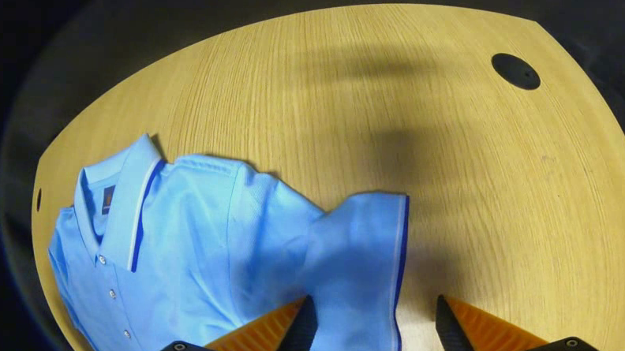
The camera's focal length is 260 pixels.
Given 7 centimeters, is the spot at pixel [444, 78] nearer the camera than that? Yes or no? no
So how far away from us is the spot at pixel [434, 106] in this picture, in cm? Round it. 16
In terms of distance from the camera, does the spot at pixel [540, 343] exceed the spot at pixel [458, 24]? Yes or no? no
